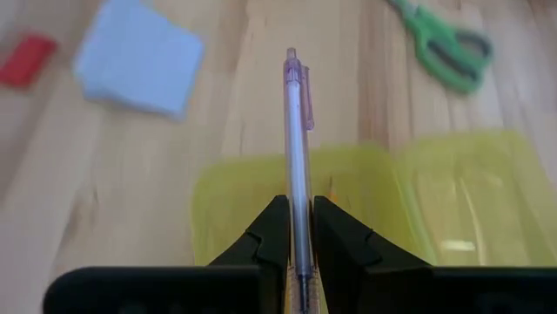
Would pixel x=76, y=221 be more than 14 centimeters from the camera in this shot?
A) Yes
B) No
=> A
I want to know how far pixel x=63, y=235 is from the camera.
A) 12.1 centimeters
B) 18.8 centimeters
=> B
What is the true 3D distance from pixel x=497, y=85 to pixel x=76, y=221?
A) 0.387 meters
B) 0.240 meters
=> A
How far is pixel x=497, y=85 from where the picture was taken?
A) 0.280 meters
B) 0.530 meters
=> A
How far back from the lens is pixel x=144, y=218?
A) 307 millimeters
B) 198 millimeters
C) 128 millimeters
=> B
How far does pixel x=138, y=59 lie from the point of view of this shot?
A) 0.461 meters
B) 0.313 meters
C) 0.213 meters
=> C
